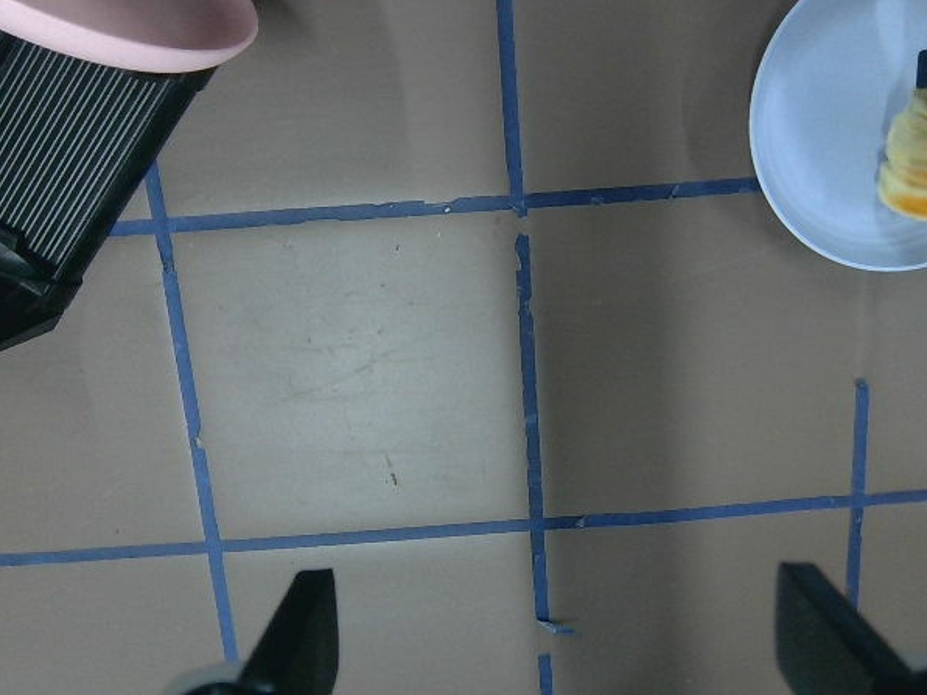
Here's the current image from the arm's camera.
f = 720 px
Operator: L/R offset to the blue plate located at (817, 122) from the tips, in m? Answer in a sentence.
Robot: The lateral move that lines the hand up with the blue plate located at (817, 122) is 0.20 m to the right.
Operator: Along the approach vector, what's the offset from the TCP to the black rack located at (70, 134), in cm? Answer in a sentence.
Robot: Moving straight along its axis, the tool tip reaches the level of the black rack located at (70, 134) after 31 cm.
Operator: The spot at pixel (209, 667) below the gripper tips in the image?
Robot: Yes.
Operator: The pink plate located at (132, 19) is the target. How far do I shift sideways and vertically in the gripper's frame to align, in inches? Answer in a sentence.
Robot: In the tool frame, pointing the fingers straight at the pink plate located at (132, 19) calls for a shift of 7 in to the left and 7 in up.
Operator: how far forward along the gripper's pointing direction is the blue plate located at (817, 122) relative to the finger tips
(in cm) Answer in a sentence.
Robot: Along where the gripper points, the separation between its tips and the blue plate located at (817, 122) is 34 cm.
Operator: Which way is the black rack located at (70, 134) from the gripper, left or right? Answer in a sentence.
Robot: The side of the gripper that the black rack located at (70, 134) is on is the left.
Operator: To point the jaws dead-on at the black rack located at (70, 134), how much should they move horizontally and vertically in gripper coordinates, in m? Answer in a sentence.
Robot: In gripper coordinates, pointing the fingers straight at the black rack located at (70, 134) calls for a shift of 0.28 m to the left and 0.14 m up.
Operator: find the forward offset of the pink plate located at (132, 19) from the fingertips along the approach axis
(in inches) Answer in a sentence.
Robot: Moving straight along its axis, the tool tip reaches the level of the pink plate located at (132, 19) after 8 in.
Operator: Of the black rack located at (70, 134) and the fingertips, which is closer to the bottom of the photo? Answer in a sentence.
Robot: The fingertips are closer to the bottom edge than the black rack located at (70, 134).
